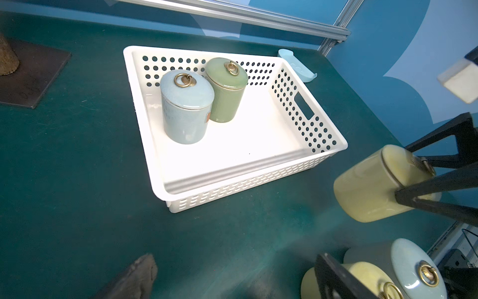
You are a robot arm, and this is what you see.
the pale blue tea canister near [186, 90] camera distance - 23.4 cm
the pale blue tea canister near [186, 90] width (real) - 7.4 cm
